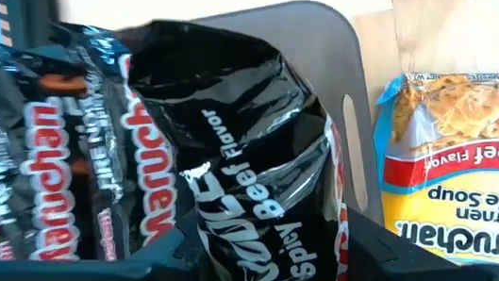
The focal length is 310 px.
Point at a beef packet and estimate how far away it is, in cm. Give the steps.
Location: (238, 113)
Endpoints: (191, 189), (335, 131)
Size in the image = sqrt((335 - 191)**2 + (189 - 131)**2) = 155 px
Actual size ~ 3.2 cm
Depth = focal length * actual size / size in the image = 310 * 3.2 / 155 = 6.4 cm
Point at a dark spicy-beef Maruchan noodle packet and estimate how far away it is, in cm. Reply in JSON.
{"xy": [32, 84], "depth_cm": 12.3}
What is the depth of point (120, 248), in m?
0.122
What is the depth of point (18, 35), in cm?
21.9
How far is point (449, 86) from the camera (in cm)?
17.2
